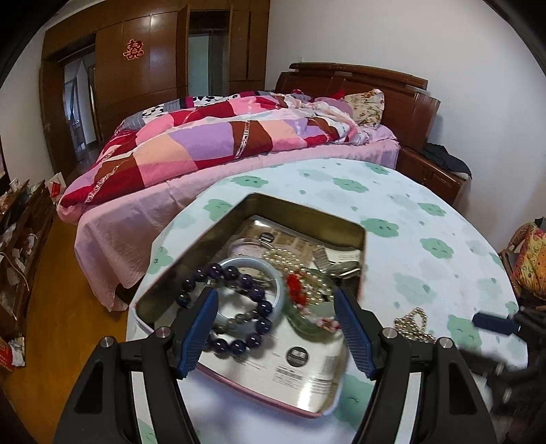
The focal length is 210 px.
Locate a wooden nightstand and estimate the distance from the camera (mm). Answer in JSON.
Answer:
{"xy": [433, 174], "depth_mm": 1084}

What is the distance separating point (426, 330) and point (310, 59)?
2.924 metres

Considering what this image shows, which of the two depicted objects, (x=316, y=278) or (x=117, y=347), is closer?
(x=117, y=347)

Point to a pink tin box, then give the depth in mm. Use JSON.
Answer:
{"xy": [309, 218], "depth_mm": 250}

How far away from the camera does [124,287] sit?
0.730 metres

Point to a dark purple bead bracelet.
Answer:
[235, 307]

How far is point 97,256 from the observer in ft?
1.852

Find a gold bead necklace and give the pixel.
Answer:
[414,324]

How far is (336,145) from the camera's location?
1.061 m

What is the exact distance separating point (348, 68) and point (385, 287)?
219.7cm

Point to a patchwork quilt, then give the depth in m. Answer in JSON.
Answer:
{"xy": [222, 143], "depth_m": 0.750}

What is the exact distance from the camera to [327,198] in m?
0.344

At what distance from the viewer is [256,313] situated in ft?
0.510

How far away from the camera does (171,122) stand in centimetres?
81.2

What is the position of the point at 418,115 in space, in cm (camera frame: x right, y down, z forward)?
(107.0, -89.5, 110.7)

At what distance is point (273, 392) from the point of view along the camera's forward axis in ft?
0.414

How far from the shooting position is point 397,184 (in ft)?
1.304

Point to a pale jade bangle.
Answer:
(254, 264)

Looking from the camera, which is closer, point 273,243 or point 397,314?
point 397,314

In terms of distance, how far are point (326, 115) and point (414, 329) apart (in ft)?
4.421

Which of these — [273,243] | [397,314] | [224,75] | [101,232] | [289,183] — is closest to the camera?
[397,314]

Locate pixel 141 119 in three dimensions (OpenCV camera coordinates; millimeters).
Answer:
(-1005, -866, 1158)

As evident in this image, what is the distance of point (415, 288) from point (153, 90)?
131.12 inches
